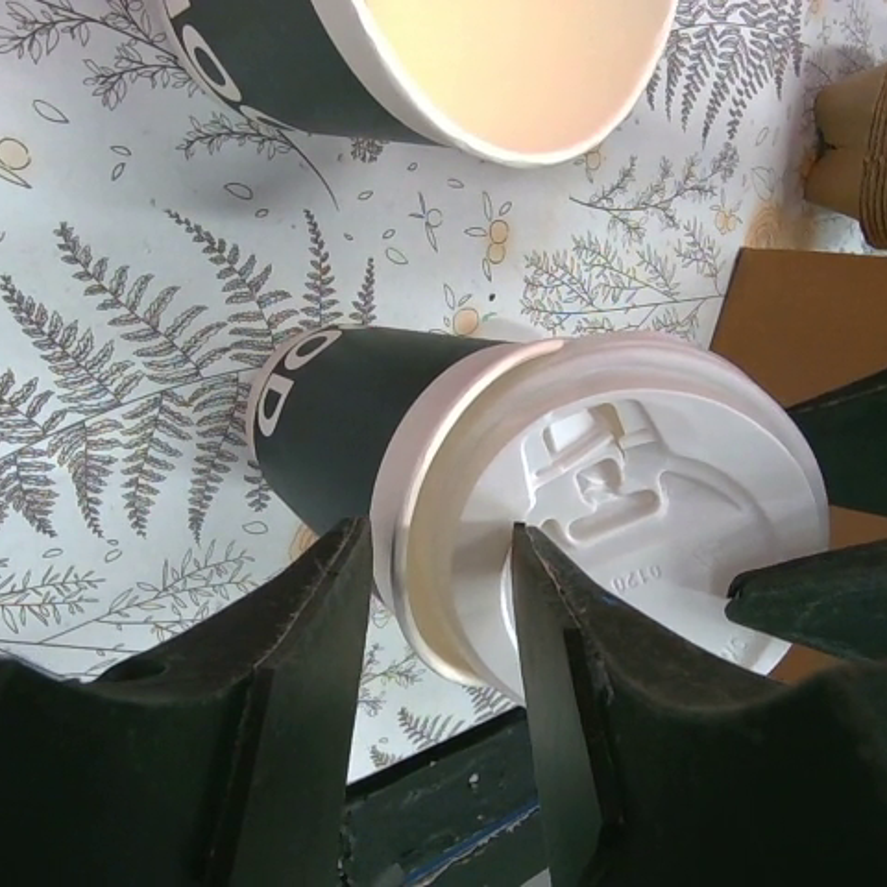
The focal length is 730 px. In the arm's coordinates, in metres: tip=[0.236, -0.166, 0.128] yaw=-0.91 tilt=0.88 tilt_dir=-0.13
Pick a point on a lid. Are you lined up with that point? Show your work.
Lid: pixel (632, 444)
Spot straight below the gripper: (440, 537)
Gap right in the image ≈ 0.032 m
Gap up in the image ≈ 0.020 m
Image right, in the arm's axes = (cos(yaw), sin(yaw)) = (cos(-0.91), sin(-0.91)) = (0.614, -0.790)
Image up, in the arm's axes = (-sin(yaw), cos(yaw)) = (0.790, 0.614)
Move = gap right · image right + gap up · image up = 0.032 · (0.614, -0.790) + 0.020 · (0.790, 0.614) = (0.035, -0.013) m
Target = tip + move = (0.236, -0.166) + (0.035, -0.013) = (0.271, -0.179) m
Distance to move = √(0.035² + (-0.013)²) = 0.037 m
Lined up (within 0.02 m)? 0.037 ≥ 0.02, so no
